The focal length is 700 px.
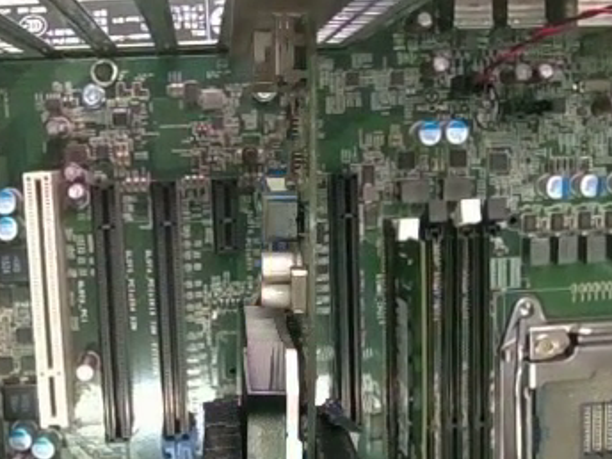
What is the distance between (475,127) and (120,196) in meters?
0.13

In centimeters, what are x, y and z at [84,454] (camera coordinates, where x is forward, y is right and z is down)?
(24.4, -7.9, 8.0)

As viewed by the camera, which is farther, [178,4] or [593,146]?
[593,146]

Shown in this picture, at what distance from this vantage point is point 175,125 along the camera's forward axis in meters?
0.24

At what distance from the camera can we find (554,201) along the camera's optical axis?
26.1 centimetres

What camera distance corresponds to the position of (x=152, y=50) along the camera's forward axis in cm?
23.0

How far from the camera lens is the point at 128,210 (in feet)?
0.78

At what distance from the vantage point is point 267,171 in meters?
0.24

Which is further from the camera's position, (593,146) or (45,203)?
(593,146)

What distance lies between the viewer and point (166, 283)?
0.794ft

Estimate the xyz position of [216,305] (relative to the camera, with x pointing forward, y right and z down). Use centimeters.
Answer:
(24.7, -3.2, 2.7)

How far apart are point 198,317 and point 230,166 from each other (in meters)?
0.05

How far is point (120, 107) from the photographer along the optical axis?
0.769 feet

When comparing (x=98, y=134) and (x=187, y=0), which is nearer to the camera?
(x=187, y=0)

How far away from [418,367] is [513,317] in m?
0.04

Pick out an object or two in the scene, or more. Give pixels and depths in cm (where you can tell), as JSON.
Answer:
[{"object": "green motherboard", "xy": [458, 146], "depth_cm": 25.3}, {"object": "gpu", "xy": [281, 360]}, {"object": "CPU socket", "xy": [609, 422], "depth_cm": 27.2}]

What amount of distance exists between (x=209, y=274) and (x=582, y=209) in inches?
5.39

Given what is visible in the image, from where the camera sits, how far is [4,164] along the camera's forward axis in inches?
9.07
